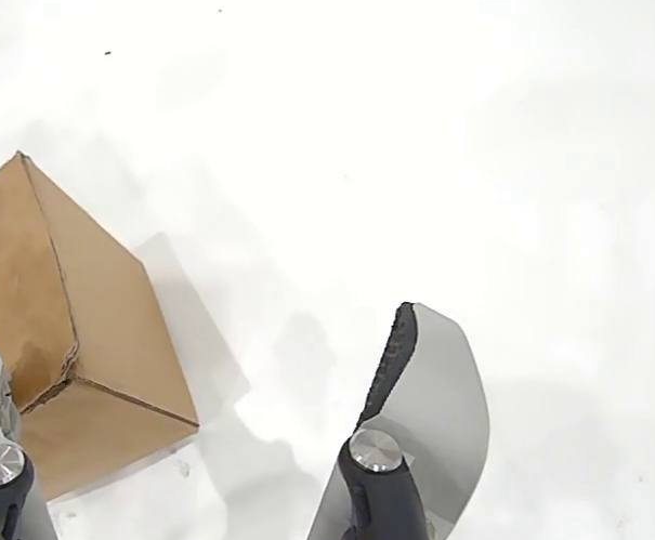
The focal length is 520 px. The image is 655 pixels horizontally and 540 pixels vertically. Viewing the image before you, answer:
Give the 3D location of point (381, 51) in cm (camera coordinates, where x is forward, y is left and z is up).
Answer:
(22.5, -2.0, 8.8)

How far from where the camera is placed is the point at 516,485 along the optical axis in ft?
0.57

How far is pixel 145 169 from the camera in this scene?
0.735ft

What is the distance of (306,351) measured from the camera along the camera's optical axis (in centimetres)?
19.4

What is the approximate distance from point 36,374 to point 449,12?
0.21 meters

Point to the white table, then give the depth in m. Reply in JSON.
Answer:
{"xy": [516, 94], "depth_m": 0.213}

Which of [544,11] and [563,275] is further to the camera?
[544,11]

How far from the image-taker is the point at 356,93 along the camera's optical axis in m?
0.22

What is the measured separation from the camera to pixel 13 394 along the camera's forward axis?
0.383 ft

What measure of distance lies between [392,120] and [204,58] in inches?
3.56

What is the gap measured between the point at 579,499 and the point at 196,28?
0.24 meters

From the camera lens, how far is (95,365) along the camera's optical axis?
0.411ft

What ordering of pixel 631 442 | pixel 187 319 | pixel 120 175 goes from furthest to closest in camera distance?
pixel 120 175 > pixel 187 319 > pixel 631 442

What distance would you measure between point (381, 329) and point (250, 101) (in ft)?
0.37

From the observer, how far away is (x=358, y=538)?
7.1cm

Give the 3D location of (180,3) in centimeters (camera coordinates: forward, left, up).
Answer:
(24.6, 7.1, 12.6)

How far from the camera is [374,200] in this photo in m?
0.21

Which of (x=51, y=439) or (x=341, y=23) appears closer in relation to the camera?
(x=51, y=439)
